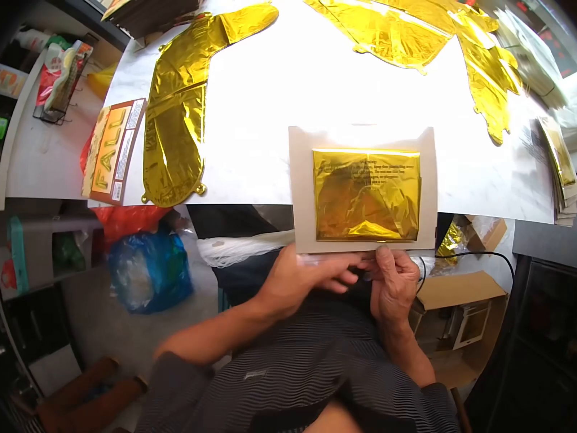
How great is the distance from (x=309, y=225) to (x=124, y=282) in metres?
0.947

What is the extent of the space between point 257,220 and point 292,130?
0.269 metres

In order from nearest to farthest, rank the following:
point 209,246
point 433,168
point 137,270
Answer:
point 433,168
point 209,246
point 137,270

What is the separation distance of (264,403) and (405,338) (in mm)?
234

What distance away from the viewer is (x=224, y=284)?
0.490 metres

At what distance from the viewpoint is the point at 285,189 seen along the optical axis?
278 millimetres

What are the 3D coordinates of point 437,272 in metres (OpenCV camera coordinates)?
(0.661, 0.240, 0.802)

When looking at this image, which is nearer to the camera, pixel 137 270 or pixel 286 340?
pixel 286 340

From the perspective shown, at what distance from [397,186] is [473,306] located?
0.806 m

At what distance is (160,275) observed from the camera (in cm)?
73.8

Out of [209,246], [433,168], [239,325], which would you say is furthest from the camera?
[209,246]

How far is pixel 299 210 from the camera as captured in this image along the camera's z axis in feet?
0.913

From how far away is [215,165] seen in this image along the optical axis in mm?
293

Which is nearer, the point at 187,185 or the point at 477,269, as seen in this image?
the point at 187,185

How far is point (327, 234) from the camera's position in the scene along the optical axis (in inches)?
10.81

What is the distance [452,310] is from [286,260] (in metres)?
0.808

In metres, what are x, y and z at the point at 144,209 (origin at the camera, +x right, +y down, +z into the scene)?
(-0.549, -0.035, 0.719)

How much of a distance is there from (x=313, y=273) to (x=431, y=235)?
0.552 feet

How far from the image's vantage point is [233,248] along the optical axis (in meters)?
0.448

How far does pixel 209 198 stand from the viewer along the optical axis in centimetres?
29.2

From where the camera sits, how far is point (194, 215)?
0.473m

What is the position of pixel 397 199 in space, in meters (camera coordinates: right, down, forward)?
(0.132, -0.022, 0.248)
